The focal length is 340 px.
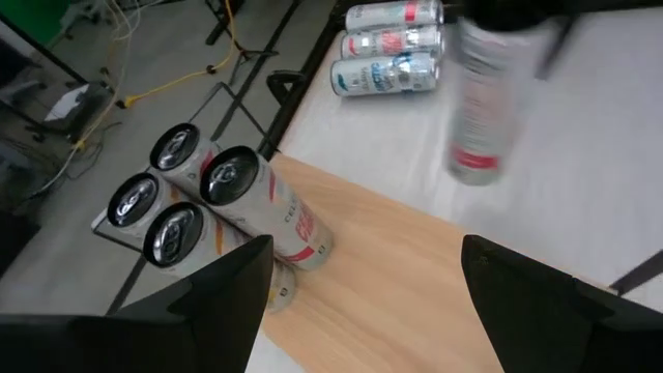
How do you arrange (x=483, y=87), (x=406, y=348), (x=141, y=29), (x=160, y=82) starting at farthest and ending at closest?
(x=141, y=29) → (x=160, y=82) → (x=406, y=348) → (x=483, y=87)

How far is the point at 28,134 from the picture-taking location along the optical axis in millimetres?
2773

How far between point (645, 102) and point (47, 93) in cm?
405.7

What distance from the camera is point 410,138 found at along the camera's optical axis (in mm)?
462

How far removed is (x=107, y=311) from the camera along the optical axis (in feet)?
5.155

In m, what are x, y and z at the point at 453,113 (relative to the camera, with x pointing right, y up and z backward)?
(0.163, 0.104, -0.459)

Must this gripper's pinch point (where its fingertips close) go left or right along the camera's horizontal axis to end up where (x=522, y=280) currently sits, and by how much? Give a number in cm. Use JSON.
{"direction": "right", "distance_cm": 3.3}

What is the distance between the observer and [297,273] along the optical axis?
1.196ft

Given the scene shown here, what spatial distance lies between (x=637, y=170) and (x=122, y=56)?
3.683 metres

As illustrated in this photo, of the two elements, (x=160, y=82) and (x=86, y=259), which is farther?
(x=160, y=82)

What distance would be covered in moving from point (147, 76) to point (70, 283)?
1662 millimetres

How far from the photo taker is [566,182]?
0.360 m

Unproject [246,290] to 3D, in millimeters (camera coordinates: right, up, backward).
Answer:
(-22, -25, -82)

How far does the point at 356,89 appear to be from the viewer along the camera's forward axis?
1.663 feet

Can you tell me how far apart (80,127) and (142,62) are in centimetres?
73.5

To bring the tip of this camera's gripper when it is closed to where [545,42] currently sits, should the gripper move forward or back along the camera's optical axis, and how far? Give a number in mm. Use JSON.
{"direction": "forward", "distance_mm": 87}

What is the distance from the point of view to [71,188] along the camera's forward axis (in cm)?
222.2

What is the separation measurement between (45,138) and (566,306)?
3.598 metres

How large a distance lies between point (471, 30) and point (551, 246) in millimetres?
239

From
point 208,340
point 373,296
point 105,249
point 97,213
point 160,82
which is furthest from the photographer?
point 160,82

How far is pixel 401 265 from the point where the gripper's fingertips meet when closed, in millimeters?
236

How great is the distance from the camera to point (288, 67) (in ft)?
6.731

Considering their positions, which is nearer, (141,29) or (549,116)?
(549,116)

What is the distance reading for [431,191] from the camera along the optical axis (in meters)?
0.411

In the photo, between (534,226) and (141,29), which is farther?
(141,29)

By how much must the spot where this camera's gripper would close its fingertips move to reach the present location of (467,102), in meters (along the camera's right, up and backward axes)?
(0.086, 0.082, -0.131)

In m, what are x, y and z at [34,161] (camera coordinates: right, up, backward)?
(-2.181, 0.204, -2.411)
